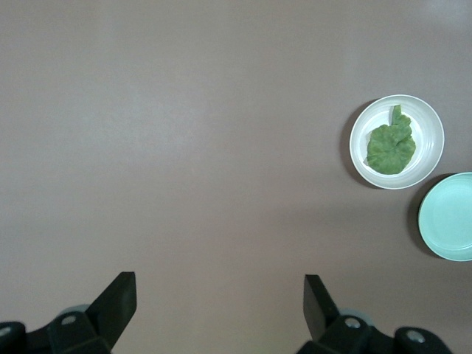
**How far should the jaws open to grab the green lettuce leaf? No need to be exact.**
117 millimetres

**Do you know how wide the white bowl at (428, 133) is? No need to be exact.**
199 millimetres

